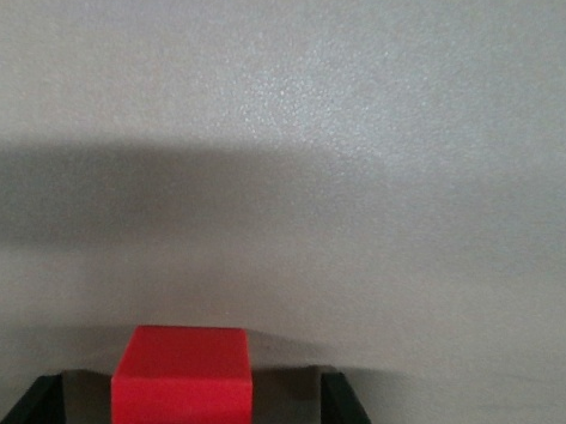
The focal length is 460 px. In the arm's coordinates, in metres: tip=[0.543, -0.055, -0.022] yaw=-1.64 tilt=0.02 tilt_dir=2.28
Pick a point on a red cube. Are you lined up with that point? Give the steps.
Red cube: pixel (182, 413)
Spot straight below the gripper: (192, 385)
Gap right in the image ~ 0.001 m
Gap up in the image ~ 0.017 m, after correcting for the viewing angle (in raw pixels, the point is below the landing spot)
Image right, in the arm's axes = (cos(yaw), sin(yaw)) = (cos(-1.64), sin(-1.64)) = (-0.069, -0.998)
Image up, in the arm's axes = (-sin(yaw), cos(yaw)) = (0.998, -0.069)
Move = gap right * image right + gap up * image up = 0.001 * (-0.069, -0.998) + 0.017 * (0.998, -0.069) = (0.017, -0.002) m
Target = tip + move = (0.543, -0.055) + (0.017, -0.002) = (0.560, -0.057) m
Length of the move = sqrt(0.017**2 + (-0.002)**2) = 0.017 m
Lined up (within 0.02 m)? 0.017 < 0.02, so yes
